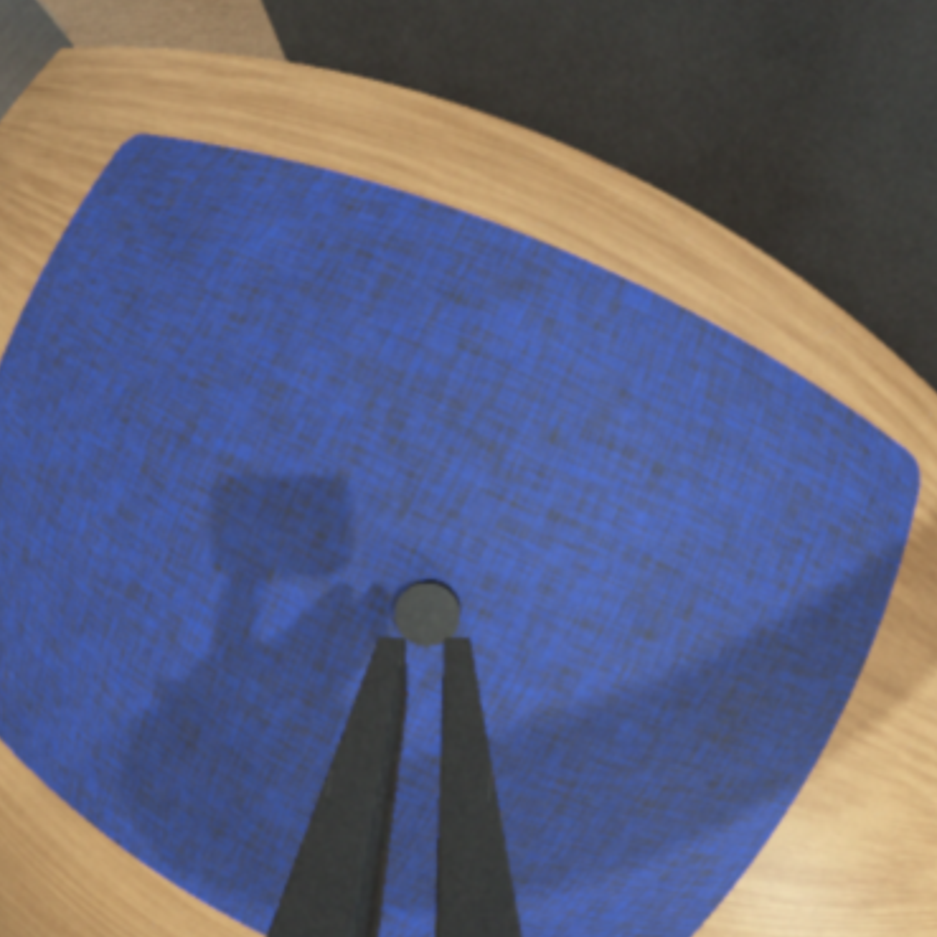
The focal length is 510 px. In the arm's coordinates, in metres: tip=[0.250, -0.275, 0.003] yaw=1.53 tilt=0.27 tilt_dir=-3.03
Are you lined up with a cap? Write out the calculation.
Cap: pixel (427, 613)
Spot straight below the gripper: (447, 596)
Error right in the picture ≈ -0.008 m
Error up in the picture ≈ -0.007 m
Picture right, in the arm's axes = (cos(yaw), sin(yaw)) = (cos(1.53), sin(1.53)) = (0.041, 0.999)
Picture up, in the arm's axes = (-sin(yaw), cos(yaw)) = (-0.999, 0.041)
Move = error right * picture right + error up * picture up = -0.008 * (0.041, 0.999) + (-0.007) * (-0.999, 0.041) = (0.007, -0.008) m
New position = tip + move = (0.250, -0.275) + (0.007, -0.008) = (0.257, -0.283) m
Length of the move = sqrt(0.007^2 + (-0.008)^2) = 0.011 m
Lined up (within 0.02 m)? 0.011 < 0.02, so yes
